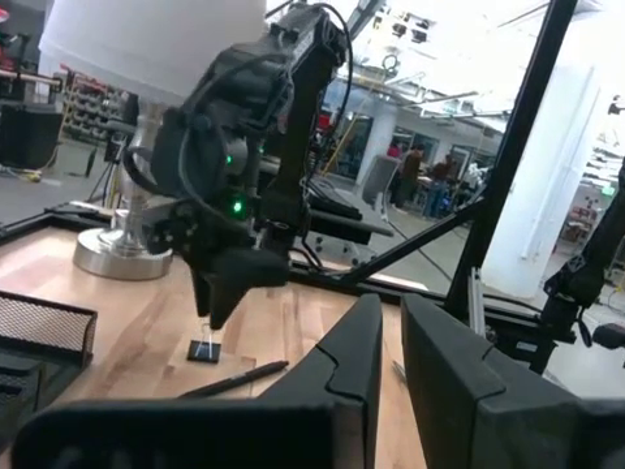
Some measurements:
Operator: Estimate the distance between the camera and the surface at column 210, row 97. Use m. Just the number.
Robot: 0.359
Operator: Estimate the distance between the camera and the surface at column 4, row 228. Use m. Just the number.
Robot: 0.631
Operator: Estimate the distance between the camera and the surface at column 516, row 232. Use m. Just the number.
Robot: 4.071
